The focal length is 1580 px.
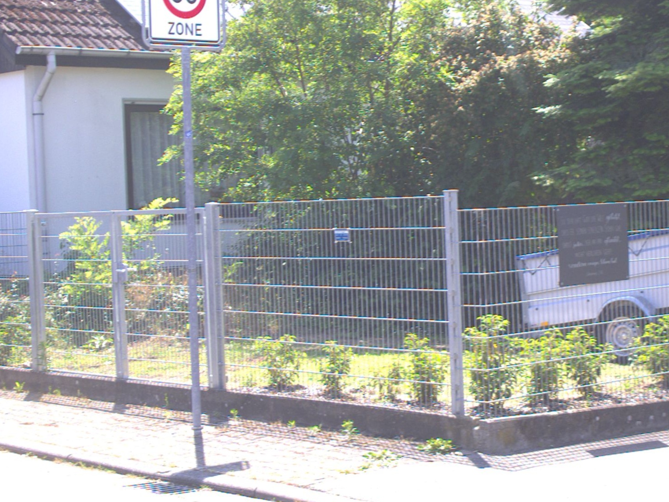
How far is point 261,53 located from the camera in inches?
689

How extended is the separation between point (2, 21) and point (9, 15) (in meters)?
0.12

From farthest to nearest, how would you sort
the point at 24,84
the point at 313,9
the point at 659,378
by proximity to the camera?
the point at 24,84 → the point at 313,9 → the point at 659,378

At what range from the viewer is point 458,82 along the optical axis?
17228mm

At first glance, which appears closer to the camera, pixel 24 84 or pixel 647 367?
pixel 647 367

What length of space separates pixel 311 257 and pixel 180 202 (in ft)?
8.92

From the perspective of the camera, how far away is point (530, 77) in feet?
56.2

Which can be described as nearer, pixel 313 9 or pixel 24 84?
pixel 313 9

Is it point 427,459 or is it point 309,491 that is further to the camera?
point 427,459

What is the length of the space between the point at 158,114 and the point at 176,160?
680 mm

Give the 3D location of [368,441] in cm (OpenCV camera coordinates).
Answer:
(22, 126, 1046)

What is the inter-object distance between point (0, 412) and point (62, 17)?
8.26m

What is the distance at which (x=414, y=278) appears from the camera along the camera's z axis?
1805 cm

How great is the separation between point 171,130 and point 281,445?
10.9 metres

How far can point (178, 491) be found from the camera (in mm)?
9386

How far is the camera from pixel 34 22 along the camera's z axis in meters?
19.5

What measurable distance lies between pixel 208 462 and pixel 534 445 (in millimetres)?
2110

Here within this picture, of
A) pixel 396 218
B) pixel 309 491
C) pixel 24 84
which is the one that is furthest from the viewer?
pixel 24 84

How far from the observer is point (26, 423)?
12.3 metres

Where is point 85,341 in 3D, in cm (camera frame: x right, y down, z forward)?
(-267, 96, 1691)

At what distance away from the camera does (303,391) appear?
1178cm

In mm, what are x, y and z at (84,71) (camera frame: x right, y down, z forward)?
(-3137, -2242, 19775)

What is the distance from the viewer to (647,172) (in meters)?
16.2
